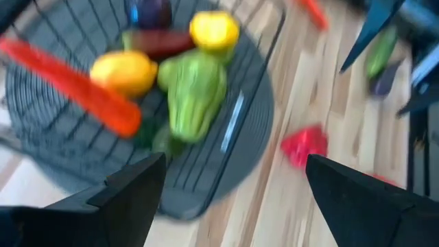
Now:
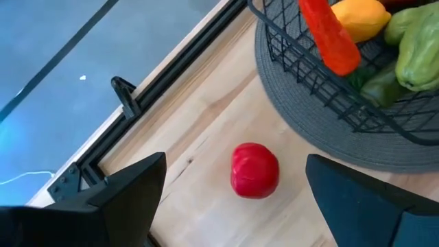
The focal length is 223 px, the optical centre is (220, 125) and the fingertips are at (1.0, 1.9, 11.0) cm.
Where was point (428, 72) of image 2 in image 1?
[190, 129]
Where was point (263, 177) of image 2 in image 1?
out of view
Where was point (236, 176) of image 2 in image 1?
out of view
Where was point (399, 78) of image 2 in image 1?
[174, 134]
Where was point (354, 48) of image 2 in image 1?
[130, 107]
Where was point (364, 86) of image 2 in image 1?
[153, 142]
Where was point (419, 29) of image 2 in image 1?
[175, 87]
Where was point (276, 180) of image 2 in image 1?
out of view
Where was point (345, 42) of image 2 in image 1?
[117, 105]
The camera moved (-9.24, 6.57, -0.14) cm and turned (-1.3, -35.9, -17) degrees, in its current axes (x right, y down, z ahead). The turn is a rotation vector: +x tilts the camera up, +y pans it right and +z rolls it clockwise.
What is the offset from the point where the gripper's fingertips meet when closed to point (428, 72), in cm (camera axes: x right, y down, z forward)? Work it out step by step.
In image 1: (190, 129)
Lens distortion: small
Without the rotation = (190, 129) rotated by (1.3, 35.9, 17) degrees = (338, 137)
Disparity in x = 338 − 428 = -90 px
Pixels from centre = 338 − 220 = 118 px
Depth = (focal length × move right − pixels from centre × move ahead) / disparity = (223 × (-9.24) − 118 × (-0.14)) / (-90) = (-2060.52 − (-16.52)) / (-90) = -2044 / (-90) = 22.7 cm
Right of the camera ≈ 21.4 cm
Down from the camera ≈ -5.5 cm
From the fingertips = (right, down, depth) − fingertips = (21.4, -5.5, 22.7) − (1.0, 1.9, 11.0) = (20.4, -7.4, 11.7) cm
Between the fingers? no
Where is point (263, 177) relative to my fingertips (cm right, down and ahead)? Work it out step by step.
In image 1: out of view, so can't triangulate
Depth ≈ 25.9 cm
Right of the camera = (x − centre x) × depth / focal length = (263 − 220) × 25.9 / 223 = 5.0 cm
Down from the camera = (y − centre y) × depth / focal length = (177 − 125) × 25.9 / 223 = 6.0 cm
From the fingertips = (right, down, depth) − fingertips = (5.0, 6.0, 25.9) − (1.0, 1.9, 11.0) = (4.0, 4.1, 14.9) cm
Between the fingers? no
